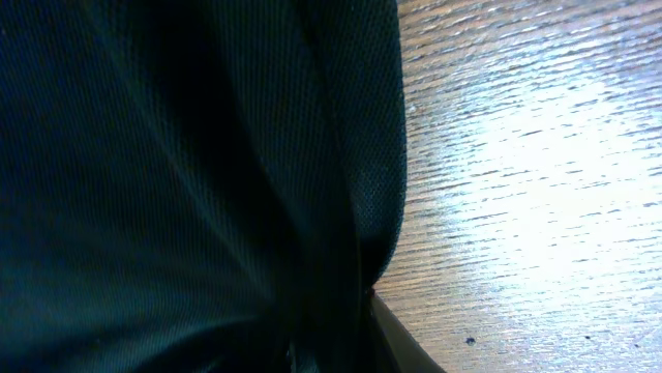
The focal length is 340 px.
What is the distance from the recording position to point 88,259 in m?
0.091

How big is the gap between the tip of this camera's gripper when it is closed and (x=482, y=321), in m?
0.046

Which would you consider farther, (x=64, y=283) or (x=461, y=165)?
(x=64, y=283)

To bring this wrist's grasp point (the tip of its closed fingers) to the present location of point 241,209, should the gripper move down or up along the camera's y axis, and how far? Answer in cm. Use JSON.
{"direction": "up", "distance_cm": 2.9}

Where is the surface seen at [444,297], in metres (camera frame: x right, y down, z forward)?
(0.032, 0.031, 0.093)

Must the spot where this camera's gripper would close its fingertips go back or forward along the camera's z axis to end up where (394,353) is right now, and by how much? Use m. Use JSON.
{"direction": "back", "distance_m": 0.035}

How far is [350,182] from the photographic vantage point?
0.073 m

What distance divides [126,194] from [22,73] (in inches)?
1.21

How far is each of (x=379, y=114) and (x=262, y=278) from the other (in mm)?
51

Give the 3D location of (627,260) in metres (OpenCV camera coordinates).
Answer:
(0.075, 0.019, 0.083)

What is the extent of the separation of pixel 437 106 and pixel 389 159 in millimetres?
14

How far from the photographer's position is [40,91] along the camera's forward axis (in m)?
0.068

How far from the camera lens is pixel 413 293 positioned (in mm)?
93

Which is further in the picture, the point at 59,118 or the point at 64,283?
the point at 64,283

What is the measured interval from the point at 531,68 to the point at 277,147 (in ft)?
0.166

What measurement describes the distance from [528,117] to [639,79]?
0.063ft

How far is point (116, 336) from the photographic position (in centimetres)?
10.7

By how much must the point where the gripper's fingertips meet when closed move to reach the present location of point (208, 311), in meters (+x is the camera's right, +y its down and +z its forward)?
(-0.034, 0.002, 0.002)

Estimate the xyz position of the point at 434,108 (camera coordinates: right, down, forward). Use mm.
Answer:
(21, -15, 66)

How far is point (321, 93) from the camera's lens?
6.4cm

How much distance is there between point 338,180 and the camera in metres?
0.072

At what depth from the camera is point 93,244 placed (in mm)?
88

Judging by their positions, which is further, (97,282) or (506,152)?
(97,282)

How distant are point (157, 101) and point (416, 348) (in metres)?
0.068

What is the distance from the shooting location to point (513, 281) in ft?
0.291
